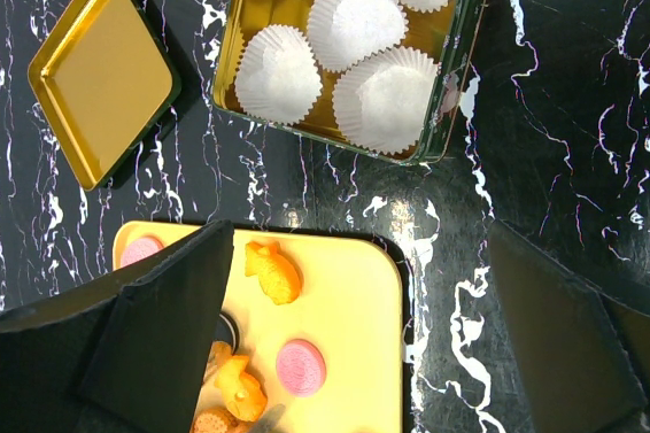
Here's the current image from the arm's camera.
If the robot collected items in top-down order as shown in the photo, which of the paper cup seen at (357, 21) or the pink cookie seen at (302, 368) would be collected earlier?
The paper cup.
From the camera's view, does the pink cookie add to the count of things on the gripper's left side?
Yes.
